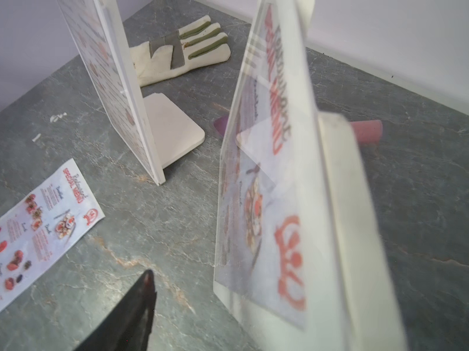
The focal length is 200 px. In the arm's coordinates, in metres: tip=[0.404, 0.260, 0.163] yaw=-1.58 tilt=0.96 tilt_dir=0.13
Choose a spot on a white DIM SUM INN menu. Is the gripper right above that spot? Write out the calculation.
White DIM SUM INN menu: at (7, 257)
Going straight down, the gripper lands at: (236, 283)
Offset right in the image ≈ -0.338 m
Offset up in the image ≈ 0.027 m
Image right, in the arm's axes = (cos(yaw), sin(yaw)) = (cos(-1.58), sin(-1.58)) = (-0.009, -1.000)
Image up, in the arm's axes = (-sin(yaw), cos(yaw)) = (1.000, -0.009)
Move = offset right × image right + offset up × image up = -0.338 × (-0.009, -1.000) + 0.027 × (1.000, -0.009) = (0.030, 0.338) m
Goal = tip + move = (0.404, 0.260) + (0.030, 0.338) = (0.434, 0.598) m
Distance to move = √(0.030² + 0.338²) = 0.339 m
Lined up (within 0.02 m)? 0.339 ≥ 0.02, so no
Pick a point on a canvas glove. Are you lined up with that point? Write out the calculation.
Canvas glove: at (195, 46)
Going straight down, the gripper lands at: (236, 283)
Offset right in the image ≈ -0.063 m
Offset up in the image ≈ 0.395 m
Image right, in the arm's axes = (cos(yaw), sin(yaw)) = (cos(-1.58), sin(-1.58)) = (-0.009, -1.000)
Image up, in the arm's axes = (-sin(yaw), cos(yaw)) = (1.000, -0.009)
Move = offset right × image right + offset up × image up = -0.063 × (-0.009, -1.000) + 0.395 × (1.000, -0.009) = (0.396, 0.059) m
Goal = tip + move = (0.404, 0.260) + (0.396, 0.059) = (0.800, 0.319) m
Distance to move = √(0.396² + 0.059²) = 0.400 m
Lined up (within 0.02 m)? 0.400 ≥ 0.02, so no
